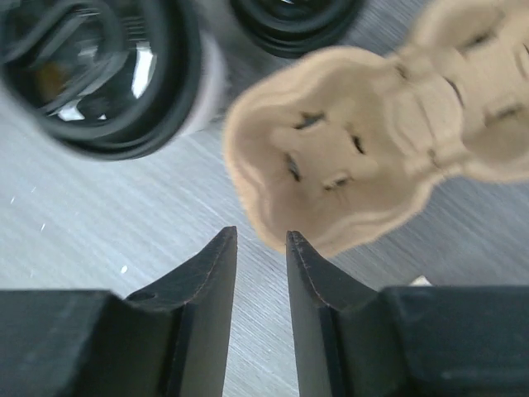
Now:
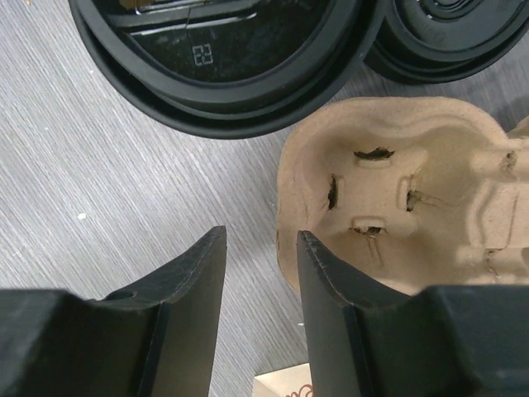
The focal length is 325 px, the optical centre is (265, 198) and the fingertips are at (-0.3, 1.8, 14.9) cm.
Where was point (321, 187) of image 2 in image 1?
[274, 165]
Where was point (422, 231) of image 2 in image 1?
[381, 164]
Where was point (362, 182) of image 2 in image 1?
[312, 147]
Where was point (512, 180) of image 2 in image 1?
[407, 87]
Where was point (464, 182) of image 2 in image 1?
[377, 107]
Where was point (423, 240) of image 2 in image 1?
[384, 170]
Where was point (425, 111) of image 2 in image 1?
[303, 68]
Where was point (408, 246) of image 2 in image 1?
[371, 182]
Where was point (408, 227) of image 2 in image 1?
[370, 167]
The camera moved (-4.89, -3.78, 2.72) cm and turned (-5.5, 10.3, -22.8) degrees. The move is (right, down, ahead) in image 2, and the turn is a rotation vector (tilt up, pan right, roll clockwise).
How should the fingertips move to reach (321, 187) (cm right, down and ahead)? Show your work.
Match in image 1: (274, 165)
Lens distortion: small
Corrected for the turn = (274, 165) rotated by (5.5, -10.3, 22.8) degrees = (235, 128)
Disparity in x = 235 − 321 = -86 px
Pixels from centre = 235 − 265 = -30 px
Depth = (focal length × move right − pixels from centre × move ahead) ÷ disparity = (325 × (-4.89) − (-30) × 2.72) ÷ (-86) = (-1589.25 − (-81.6)) ÷ (-86) = -1507.65 ÷ (-86) = 17.5 cm
Right of the camera = (x − centre x) × depth ÷ focal length = (321 − 265) × 17.5 ÷ 325 = 3.0 cm
Down from the camera = (y − centre y) × depth ÷ focal length = (187 − 198) × 17.5 ÷ 325 = -0.6 cm
Offset = (right, down, depth) − fingertips = (3.0, -0.6, 17.5) − (-0.3, 1.8, 14.9) = (3.3, -2.4, 2.6) cm
Between the fingers? no
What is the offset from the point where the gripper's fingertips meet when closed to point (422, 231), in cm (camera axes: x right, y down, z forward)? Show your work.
Match in image 1: (381, 164)
Lens distortion: small
Corrected for the turn = (381, 164) rotated by (5.5, -10.3, 22.8) degrees = (330, 170)
Disparity in x = 330 − 422 = -92 px
Pixels from centre = 330 − 265 = 65 px
Depth = (focal length × move right − pixels from centre × move ahead) ÷ disparity = (325 × (-4.89) − 65 × 2.72) ÷ (-92) = (-1589.25 − 176.8) ÷ (-92) = -1766.05 ÷ (-92) = 19.2 cm
Right of the camera = (x − centre x) × depth ÷ focal length = (422 − 265) × 19.2 ÷ 325 = 9.3 cm
Down from the camera = (y − centre y) × depth ÷ focal length = (231 − 198) × 19.2 ÷ 325 = 1.9 cm
Offset = (right, down, depth) − fingertips = (9.3, 1.9, 19.2) − (-0.3, 1.8, 14.9) = (9.6, 0.1, 4.3) cm
Between the fingers? no
